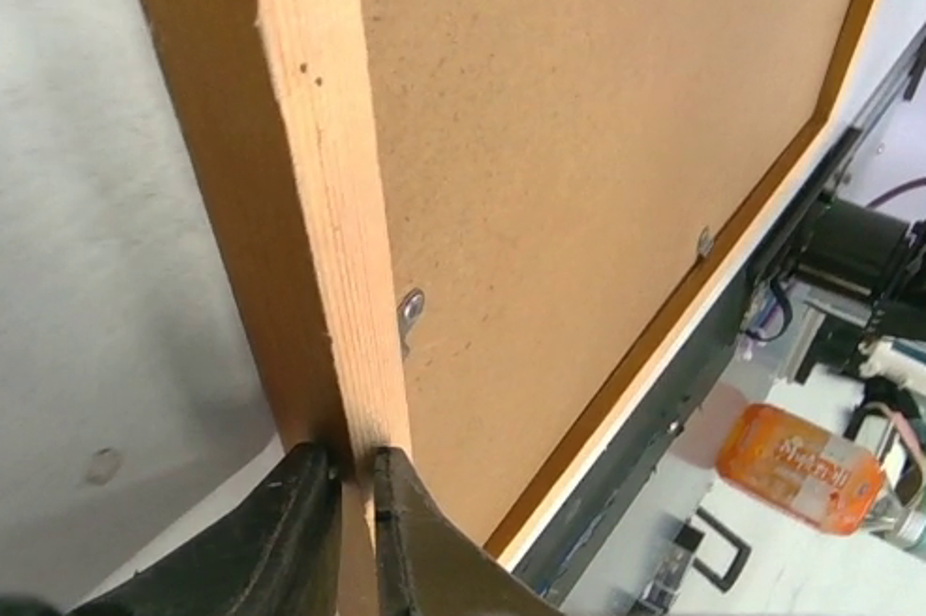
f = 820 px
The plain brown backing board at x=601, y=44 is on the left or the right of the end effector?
Right for the plain brown backing board at x=601, y=44.
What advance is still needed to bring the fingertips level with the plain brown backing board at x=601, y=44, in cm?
Around 9.3 cm to go.
